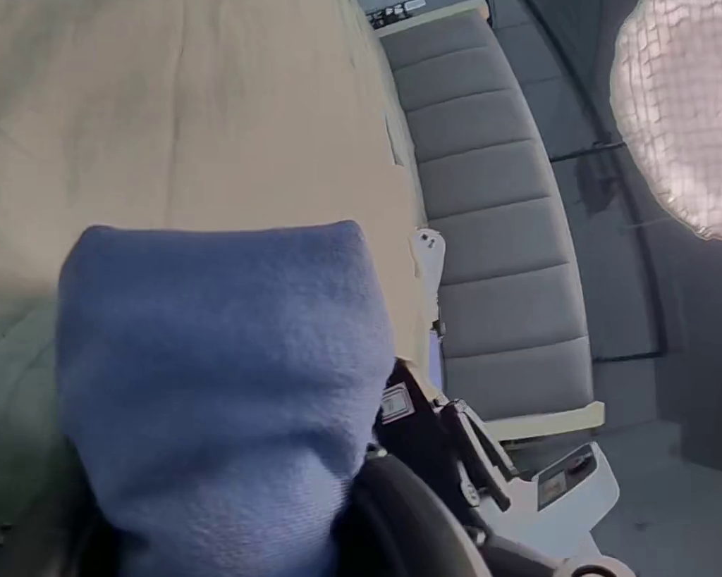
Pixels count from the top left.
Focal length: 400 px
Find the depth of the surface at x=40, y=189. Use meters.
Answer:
Roughly 0.07 m
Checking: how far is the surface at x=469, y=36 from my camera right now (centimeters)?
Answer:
Roughly 102 cm
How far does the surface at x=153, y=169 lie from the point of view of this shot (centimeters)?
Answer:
Roughly 11 cm
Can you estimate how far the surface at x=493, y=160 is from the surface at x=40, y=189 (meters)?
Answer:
Roughly 1.01 m
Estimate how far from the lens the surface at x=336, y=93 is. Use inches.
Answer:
Roughly 15 in
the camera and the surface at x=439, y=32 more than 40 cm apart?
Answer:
Yes
